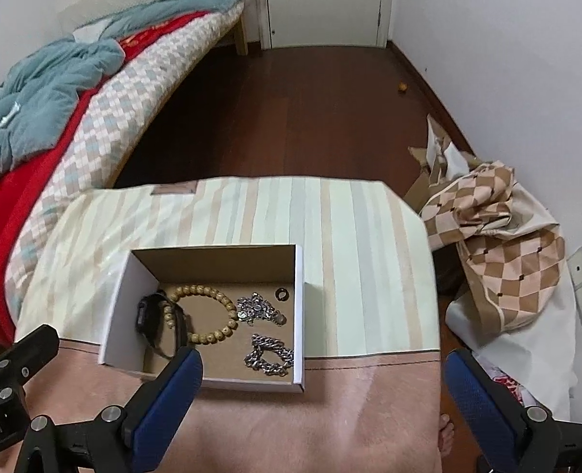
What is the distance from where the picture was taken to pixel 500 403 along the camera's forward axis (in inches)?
2.47

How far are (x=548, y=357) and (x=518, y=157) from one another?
1.993 feet

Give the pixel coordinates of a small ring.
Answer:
(282, 294)

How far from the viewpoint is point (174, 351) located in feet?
0.841

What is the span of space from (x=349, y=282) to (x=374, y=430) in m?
0.156

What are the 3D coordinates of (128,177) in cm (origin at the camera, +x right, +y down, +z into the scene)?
(-71.7, -26.9, 115.3)

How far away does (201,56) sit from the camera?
1028 mm

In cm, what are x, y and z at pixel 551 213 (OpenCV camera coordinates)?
(68.9, -8.5, 56.7)

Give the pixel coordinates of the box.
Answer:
(299, 324)

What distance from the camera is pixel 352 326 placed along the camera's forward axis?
11.10 inches

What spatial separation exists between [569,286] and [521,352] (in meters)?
0.219

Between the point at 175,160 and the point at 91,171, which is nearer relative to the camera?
the point at 91,171

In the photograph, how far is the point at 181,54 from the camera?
880 mm

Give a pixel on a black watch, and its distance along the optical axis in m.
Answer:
(152, 322), 0.284 m

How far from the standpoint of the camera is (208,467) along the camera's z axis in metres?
0.209

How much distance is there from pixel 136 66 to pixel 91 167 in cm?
46.0

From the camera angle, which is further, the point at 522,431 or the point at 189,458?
the point at 189,458

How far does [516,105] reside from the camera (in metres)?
0.661

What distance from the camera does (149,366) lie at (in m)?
0.270

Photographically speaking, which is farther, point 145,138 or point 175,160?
point 145,138

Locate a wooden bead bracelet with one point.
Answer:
(209, 307)
